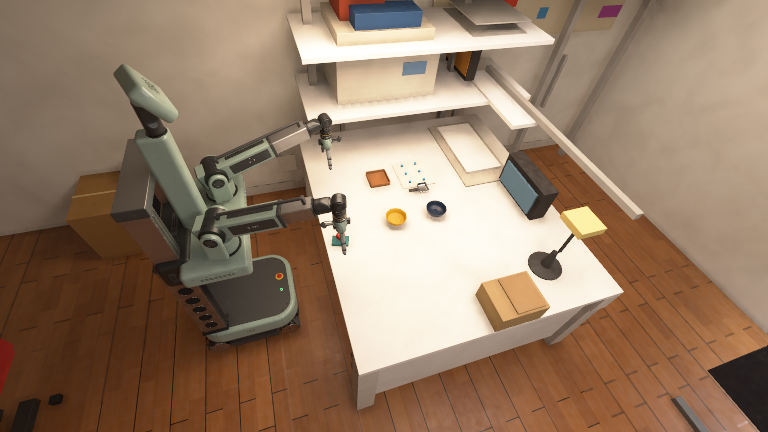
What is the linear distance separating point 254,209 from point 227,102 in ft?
4.39

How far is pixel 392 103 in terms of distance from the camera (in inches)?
85.26

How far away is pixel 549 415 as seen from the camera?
2.05 m

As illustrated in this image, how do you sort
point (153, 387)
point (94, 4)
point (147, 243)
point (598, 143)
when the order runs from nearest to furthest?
point (147, 243)
point (94, 4)
point (153, 387)
point (598, 143)

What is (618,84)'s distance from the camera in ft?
10.42

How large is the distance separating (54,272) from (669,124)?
4.80 meters

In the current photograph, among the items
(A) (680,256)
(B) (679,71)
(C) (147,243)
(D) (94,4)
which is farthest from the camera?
(A) (680,256)

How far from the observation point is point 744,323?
99.58 inches

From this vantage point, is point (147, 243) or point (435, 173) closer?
point (147, 243)

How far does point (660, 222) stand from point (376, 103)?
9.023 feet

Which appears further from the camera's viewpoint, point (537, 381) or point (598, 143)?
point (598, 143)

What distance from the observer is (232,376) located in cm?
206.6

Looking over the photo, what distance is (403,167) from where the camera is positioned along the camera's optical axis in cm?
229.0

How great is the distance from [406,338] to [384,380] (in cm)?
32.7

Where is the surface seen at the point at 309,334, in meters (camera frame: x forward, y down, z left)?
(2.260, 0.774, 0.487)

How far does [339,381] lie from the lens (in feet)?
6.85

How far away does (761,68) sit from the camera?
7.356 feet

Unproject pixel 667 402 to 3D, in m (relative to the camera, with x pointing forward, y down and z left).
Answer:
(2.138, 1.153, -1.752)

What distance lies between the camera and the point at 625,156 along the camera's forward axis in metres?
3.25

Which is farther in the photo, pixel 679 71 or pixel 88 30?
pixel 679 71

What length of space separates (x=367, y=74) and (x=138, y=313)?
6.971 feet

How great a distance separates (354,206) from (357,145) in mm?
573

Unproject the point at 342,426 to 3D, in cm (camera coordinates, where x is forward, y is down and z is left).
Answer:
(193.8, 117.9, 23.3)
